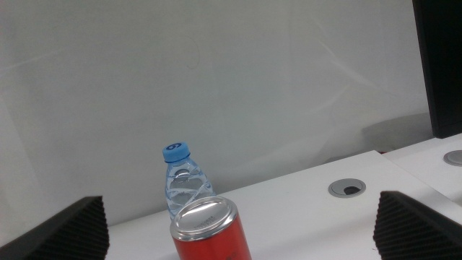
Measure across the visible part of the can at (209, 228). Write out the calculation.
True span ≈ 6.7 cm
Opposite edges: (170, 228), (242, 228)
Apparent span = 242 − 170 = 72 px
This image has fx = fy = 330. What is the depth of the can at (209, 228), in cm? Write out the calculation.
Depth = focal length × true span ÷ apparent span = 330 × 6.7 ÷ 72 = 30.7 cm
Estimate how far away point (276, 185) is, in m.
0.58
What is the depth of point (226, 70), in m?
0.57
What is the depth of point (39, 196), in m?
0.56
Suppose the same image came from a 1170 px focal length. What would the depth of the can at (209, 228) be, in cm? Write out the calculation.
Depth = focal length × true span ÷ apparent span = 1170 × 6.7 ÷ 72 = 108.9 cm
